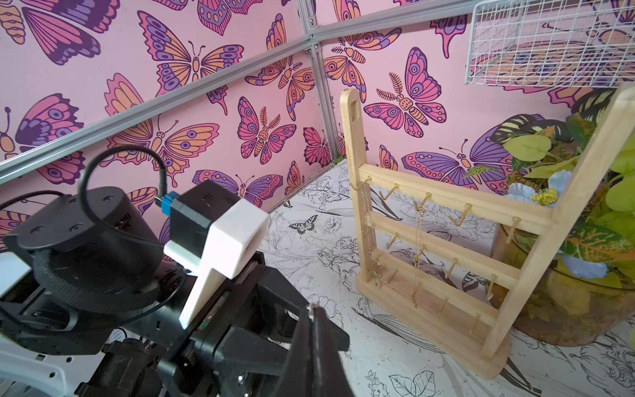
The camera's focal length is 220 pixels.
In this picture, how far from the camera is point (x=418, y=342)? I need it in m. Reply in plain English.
Point (x=418, y=342) is at a depth of 0.377 m.
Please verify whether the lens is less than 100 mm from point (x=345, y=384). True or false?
true
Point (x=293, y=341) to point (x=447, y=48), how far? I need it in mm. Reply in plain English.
The real-world distance between point (x=293, y=341) and point (x=447, y=48) is approximately 572 mm.
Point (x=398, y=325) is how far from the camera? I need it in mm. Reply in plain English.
In camera coordinates, point (x=398, y=325) has a depth of 403 mm.
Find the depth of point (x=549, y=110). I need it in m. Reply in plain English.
The camera sees point (x=549, y=110) at a depth of 0.386 m.
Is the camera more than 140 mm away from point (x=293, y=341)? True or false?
false
